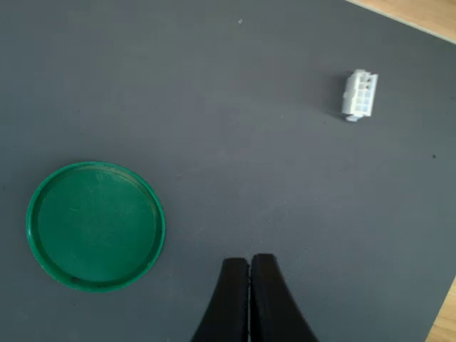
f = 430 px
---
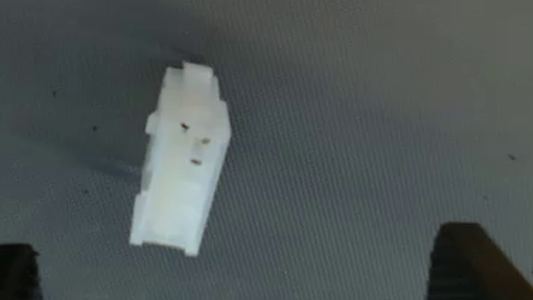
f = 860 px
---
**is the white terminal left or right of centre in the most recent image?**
left

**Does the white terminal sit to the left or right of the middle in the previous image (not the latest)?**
right

